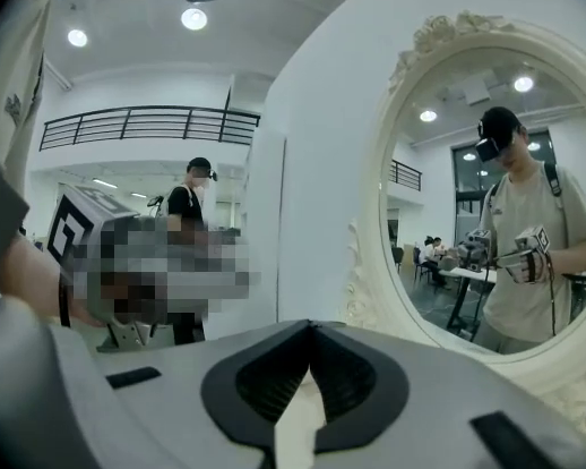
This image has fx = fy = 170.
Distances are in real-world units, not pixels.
line length pixel (x=304, y=390) to pixel (x=268, y=350) = 419 mm
pixel (x=330, y=202) depth estimate = 613 mm
far object pixel (x=360, y=178) vs pixel (x=320, y=118) = pixel (x=320, y=118)
range to pixel (x=304, y=390) = 328 mm
lens-to-pixel (x=268, y=350) distance = 67 mm
pixel (x=309, y=95) depth = 833 mm
pixel (x=321, y=284) camera depth = 670 mm
